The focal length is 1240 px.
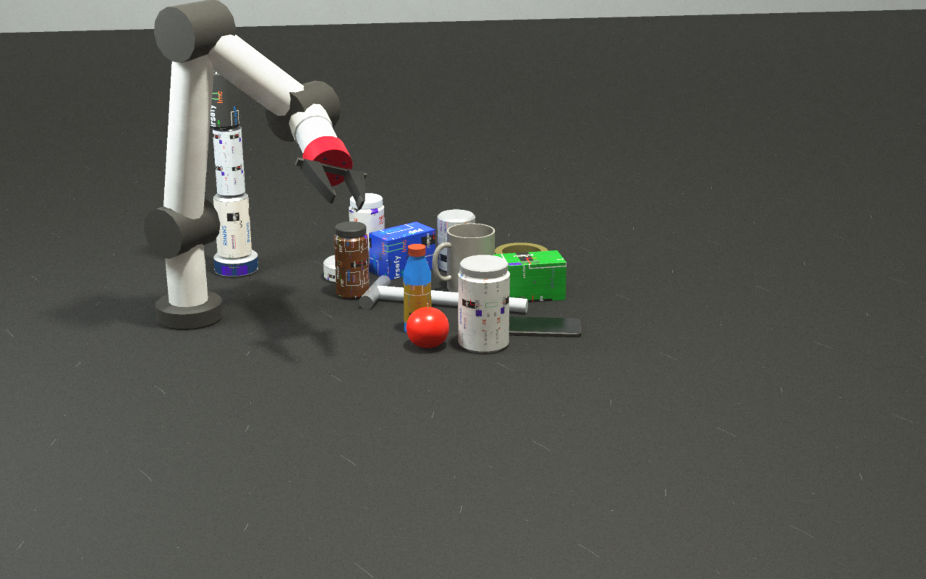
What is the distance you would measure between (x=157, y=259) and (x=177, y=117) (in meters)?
0.546

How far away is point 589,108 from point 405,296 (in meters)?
1.835

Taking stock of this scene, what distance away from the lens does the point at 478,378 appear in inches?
78.05

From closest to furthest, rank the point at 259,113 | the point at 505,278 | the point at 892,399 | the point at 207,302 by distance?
1. the point at 892,399
2. the point at 505,278
3. the point at 207,302
4. the point at 259,113

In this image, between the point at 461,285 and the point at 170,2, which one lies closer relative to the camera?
the point at 461,285

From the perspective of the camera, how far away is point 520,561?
1496 mm

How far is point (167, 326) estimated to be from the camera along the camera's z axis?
2174 millimetres

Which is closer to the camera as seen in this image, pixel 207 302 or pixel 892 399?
pixel 892 399

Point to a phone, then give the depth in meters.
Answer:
(545, 326), 2.163 meters

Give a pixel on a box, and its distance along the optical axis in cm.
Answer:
(537, 276), 227.6 cm

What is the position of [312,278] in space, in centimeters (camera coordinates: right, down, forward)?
(-29.3, -2.2, 241.4)

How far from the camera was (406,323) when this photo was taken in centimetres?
209.0

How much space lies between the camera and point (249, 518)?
1589mm

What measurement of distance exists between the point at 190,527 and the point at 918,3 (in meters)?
5.084

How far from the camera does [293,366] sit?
2028 millimetres

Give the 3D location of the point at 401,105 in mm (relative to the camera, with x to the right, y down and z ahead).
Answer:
(-189, -570, 3854)

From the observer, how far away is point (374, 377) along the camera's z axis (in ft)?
6.523

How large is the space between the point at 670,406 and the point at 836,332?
0.439 meters

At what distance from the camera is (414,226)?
2451 mm
